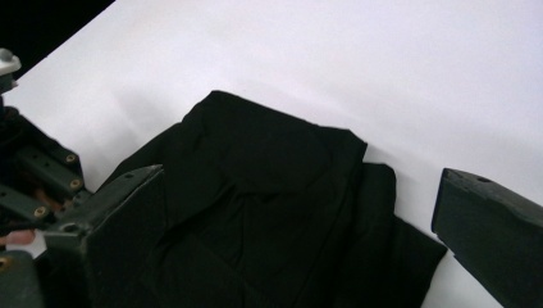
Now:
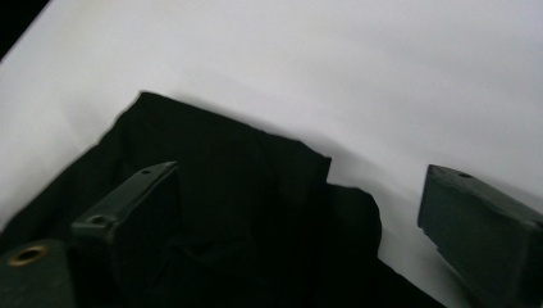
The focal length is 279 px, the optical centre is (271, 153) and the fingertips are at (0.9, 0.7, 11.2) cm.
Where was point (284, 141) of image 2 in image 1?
[335, 131]
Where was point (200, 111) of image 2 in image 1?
[263, 107]
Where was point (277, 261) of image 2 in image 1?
[321, 211]
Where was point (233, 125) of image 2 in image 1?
[291, 119]
